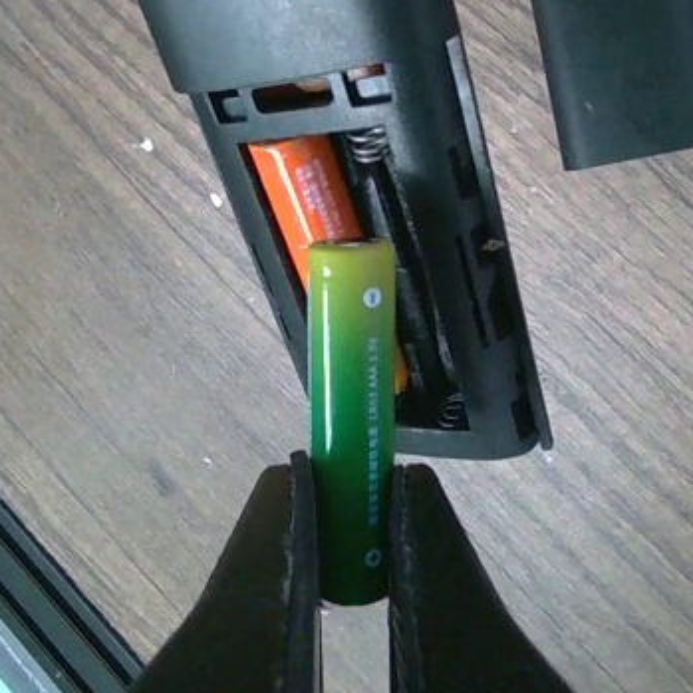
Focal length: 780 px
Q: What's the overall length of the green battery at column 350, row 273? Use cm.
A: 4.1cm
